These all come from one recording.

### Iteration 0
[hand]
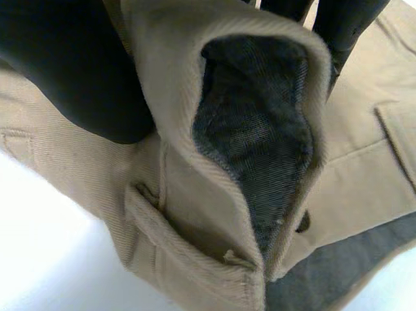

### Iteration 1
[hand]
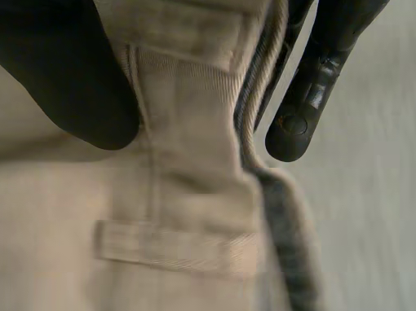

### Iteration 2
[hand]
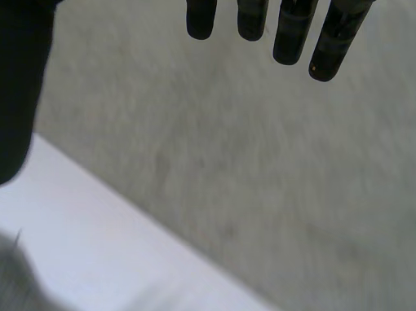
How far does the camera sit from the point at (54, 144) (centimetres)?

72 centimetres

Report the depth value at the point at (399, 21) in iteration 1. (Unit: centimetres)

59 centimetres

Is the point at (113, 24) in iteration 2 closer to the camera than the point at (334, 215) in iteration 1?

nope

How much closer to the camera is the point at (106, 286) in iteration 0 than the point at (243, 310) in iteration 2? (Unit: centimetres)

39 centimetres

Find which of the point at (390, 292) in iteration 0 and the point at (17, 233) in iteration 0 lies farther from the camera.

the point at (390, 292) in iteration 0

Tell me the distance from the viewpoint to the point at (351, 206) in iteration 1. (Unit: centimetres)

57 centimetres

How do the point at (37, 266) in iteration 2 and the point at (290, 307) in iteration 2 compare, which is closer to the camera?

the point at (37, 266) in iteration 2

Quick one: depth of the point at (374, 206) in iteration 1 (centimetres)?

55 centimetres

